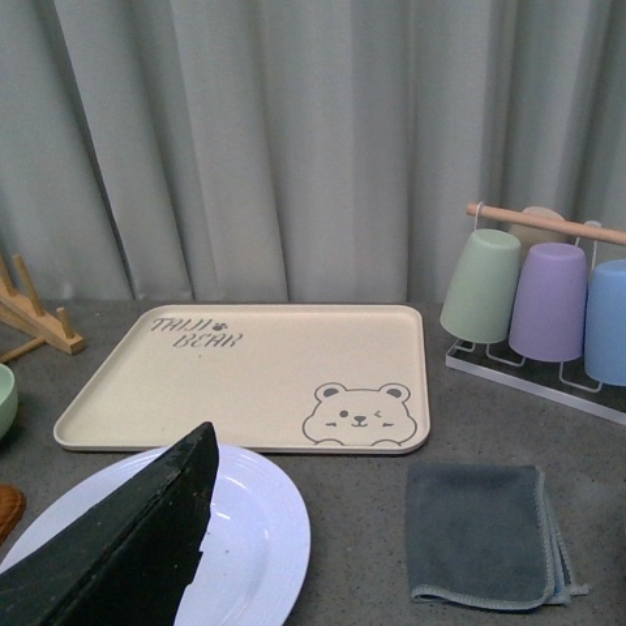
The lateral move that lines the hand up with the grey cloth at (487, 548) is 7.5 cm right.
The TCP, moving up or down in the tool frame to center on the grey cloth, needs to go 28.4 cm down.
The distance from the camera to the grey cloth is 40.0 cm.
